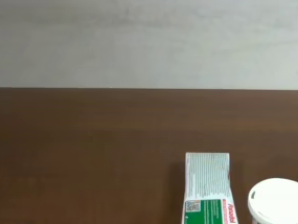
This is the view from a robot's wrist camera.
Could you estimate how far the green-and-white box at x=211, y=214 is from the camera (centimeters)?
About 29.5 centimetres from the camera.
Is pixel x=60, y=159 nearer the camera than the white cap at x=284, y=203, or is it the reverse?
That would be the white cap at x=284, y=203.
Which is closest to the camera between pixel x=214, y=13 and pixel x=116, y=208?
Pixel x=116, y=208 is the nearer one.
